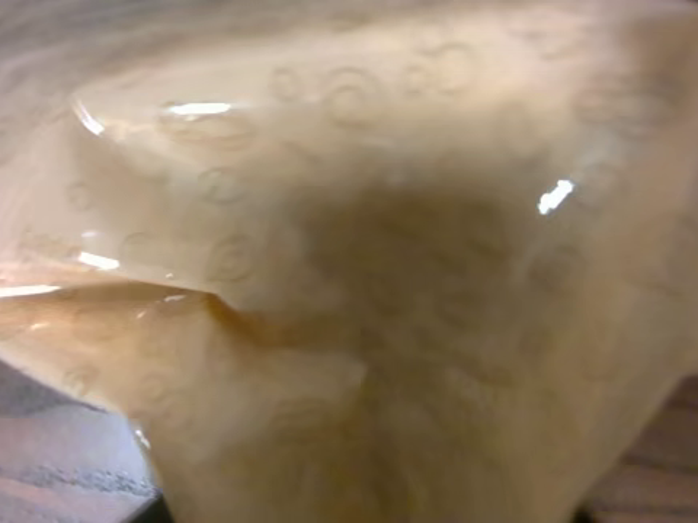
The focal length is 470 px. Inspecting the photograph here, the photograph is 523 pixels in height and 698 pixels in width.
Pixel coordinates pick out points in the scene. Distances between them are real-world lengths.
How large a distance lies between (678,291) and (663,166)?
0.069ft

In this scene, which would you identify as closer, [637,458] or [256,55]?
[256,55]

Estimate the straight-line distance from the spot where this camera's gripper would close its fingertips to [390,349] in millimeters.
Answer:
22

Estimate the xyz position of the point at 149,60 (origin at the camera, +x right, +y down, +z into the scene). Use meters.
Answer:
(-0.033, -0.034, 0.079)

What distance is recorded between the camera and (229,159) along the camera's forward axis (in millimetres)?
80

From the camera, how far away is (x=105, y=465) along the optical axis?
120 millimetres

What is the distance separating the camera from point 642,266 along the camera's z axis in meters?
0.077

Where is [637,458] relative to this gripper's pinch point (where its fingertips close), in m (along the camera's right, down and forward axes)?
(0.059, 0.007, 0.002)

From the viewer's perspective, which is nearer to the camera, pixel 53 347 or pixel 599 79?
pixel 599 79

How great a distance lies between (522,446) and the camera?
0.085m

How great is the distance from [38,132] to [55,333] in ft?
0.128

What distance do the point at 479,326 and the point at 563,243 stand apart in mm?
20

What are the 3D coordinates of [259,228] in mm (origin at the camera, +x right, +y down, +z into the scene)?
(-16, -6, 84)

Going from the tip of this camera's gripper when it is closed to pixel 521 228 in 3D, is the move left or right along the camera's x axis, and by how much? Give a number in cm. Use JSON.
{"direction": "right", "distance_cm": 2.8}

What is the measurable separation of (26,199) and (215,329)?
4.2 cm

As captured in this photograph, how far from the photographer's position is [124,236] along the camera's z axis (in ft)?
0.285

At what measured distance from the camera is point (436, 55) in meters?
0.072

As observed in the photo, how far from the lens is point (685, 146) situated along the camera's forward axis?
0.072 meters

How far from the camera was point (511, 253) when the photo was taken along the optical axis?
8.0 cm

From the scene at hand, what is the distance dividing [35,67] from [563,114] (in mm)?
90

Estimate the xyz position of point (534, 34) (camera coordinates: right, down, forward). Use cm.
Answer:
(2.8, -3.5, 7.1)

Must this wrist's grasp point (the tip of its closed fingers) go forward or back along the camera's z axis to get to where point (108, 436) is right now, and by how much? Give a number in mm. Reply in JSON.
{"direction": "forward", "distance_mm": 22}

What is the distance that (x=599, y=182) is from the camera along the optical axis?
0.247 ft

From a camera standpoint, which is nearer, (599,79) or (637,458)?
(599,79)
